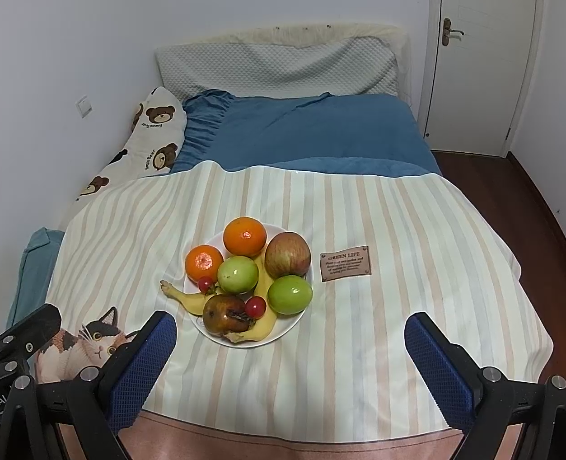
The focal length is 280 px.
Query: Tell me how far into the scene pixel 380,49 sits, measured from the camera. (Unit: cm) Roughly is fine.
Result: 125 centimetres.
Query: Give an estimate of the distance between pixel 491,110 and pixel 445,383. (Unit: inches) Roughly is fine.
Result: 87 inches.
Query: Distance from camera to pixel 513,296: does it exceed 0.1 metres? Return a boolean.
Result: True
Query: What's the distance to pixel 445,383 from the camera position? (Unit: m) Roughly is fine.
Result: 0.07 metres.
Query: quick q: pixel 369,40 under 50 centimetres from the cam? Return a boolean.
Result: False
